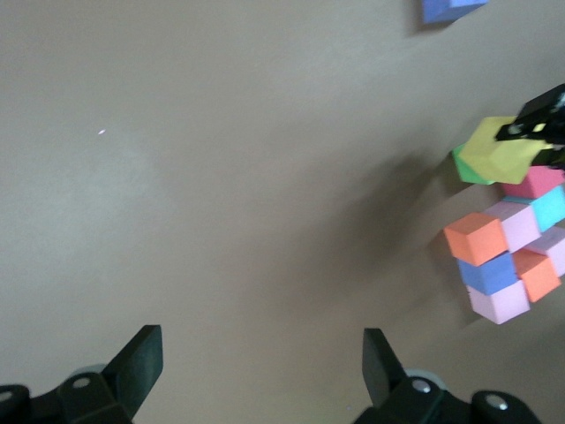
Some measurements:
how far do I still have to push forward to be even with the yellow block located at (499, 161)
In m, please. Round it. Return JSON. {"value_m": 0.30}
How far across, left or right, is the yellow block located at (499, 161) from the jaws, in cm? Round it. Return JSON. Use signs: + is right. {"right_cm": 29}
